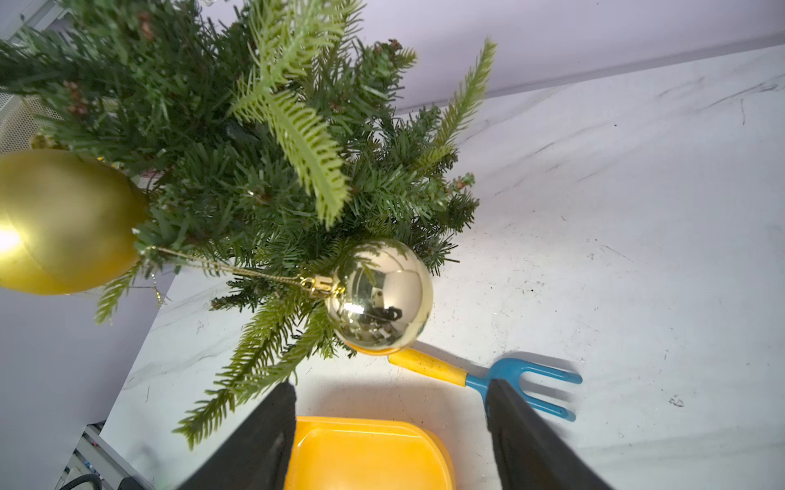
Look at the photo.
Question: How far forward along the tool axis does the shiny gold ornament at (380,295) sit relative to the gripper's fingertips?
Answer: The shiny gold ornament at (380,295) is 46 mm ahead.

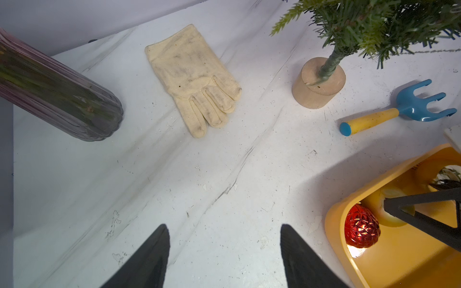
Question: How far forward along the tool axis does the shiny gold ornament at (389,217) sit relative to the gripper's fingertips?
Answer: The shiny gold ornament at (389,217) is 102 mm ahead.

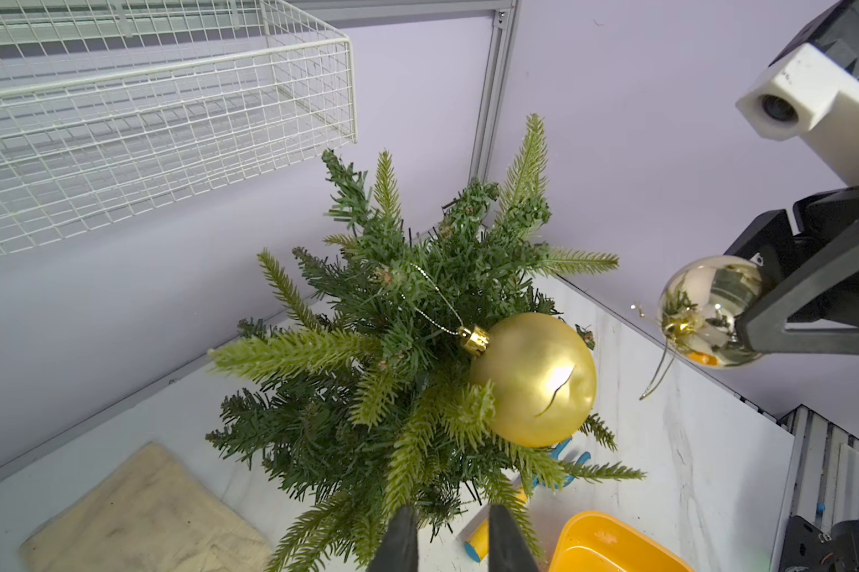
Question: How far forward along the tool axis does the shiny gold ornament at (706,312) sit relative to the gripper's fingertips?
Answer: The shiny gold ornament at (706,312) is 115 mm ahead.

